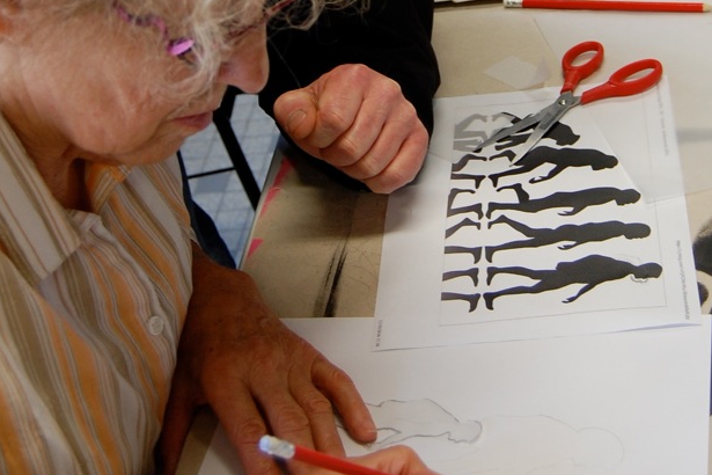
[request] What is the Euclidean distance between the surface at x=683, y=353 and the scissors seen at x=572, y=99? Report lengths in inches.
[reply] ~9.9 in
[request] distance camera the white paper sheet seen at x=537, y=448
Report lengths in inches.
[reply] ~37.7 in
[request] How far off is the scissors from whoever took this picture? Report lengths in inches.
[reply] ~47.2 in
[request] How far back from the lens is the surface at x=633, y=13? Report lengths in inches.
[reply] ~50.7 in
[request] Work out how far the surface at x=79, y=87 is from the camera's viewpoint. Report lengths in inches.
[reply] ~36.3 in
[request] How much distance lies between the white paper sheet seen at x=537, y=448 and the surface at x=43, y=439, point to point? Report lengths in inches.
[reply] ~10.7 in
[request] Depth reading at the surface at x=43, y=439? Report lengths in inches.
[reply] ~36.9 in
